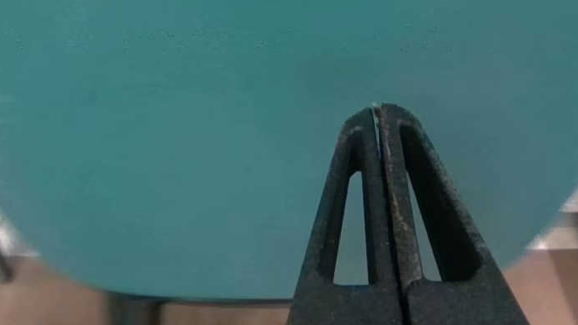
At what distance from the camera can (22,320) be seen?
960 millimetres

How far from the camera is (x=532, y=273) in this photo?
102.0 centimetres

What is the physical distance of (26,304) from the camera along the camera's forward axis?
98.1cm

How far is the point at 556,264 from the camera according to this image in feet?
3.409
